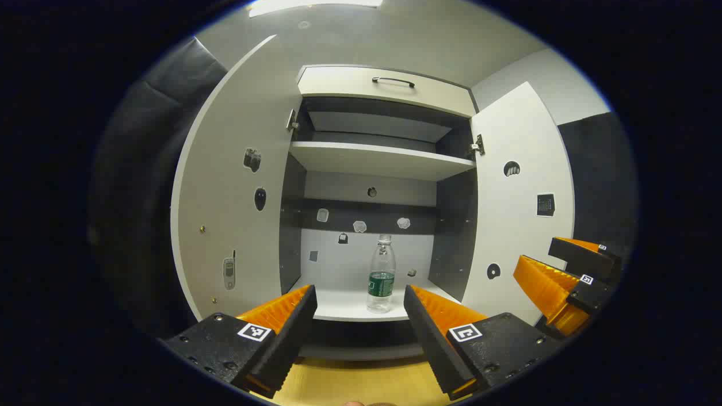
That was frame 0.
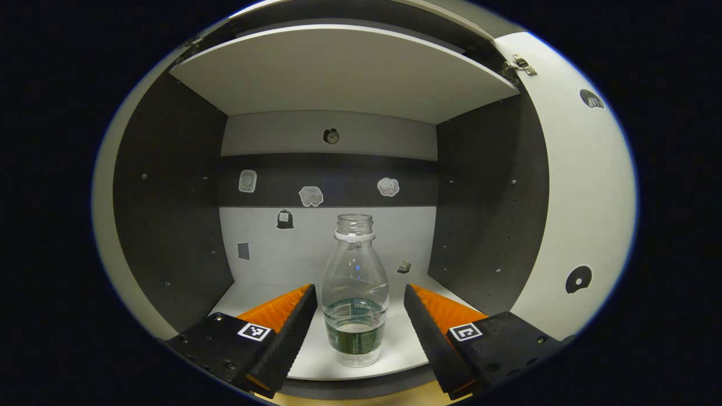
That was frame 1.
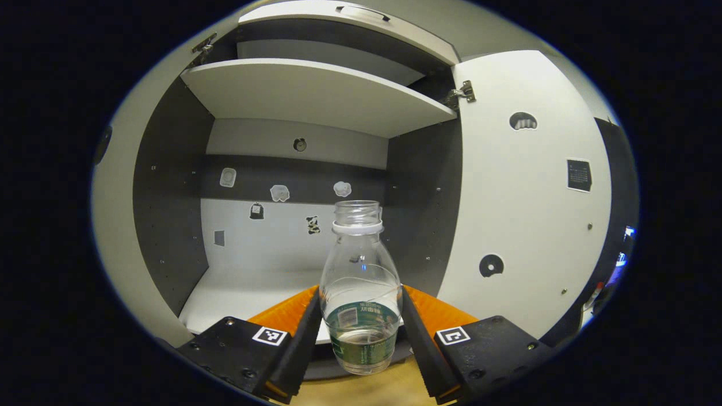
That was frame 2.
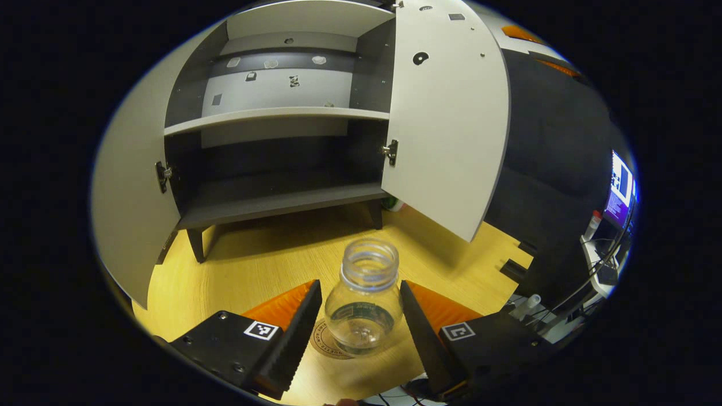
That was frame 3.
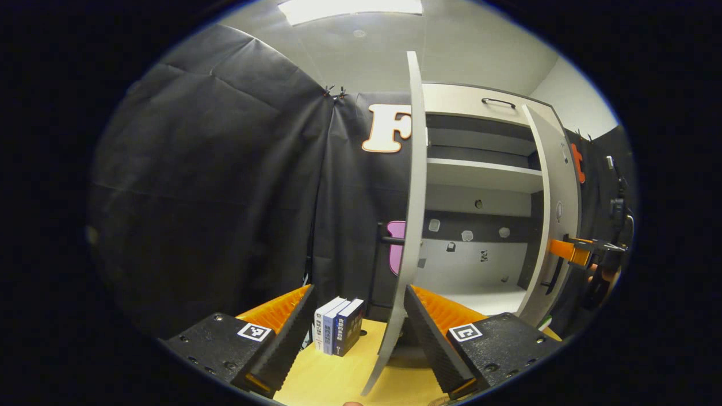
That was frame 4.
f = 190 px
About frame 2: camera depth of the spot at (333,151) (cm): 44.6
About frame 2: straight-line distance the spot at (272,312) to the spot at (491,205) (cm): 28.9
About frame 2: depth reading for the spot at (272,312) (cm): 8.9
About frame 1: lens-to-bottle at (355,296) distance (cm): 12.8
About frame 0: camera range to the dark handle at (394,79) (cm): 38.8
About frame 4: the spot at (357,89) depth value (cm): 171.2
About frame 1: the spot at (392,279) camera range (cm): 39.5
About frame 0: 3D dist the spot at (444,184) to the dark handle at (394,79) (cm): 42.7
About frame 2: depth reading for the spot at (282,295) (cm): 30.6
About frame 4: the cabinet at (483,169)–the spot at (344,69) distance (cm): 190.6
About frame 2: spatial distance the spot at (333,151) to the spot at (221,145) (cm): 28.9
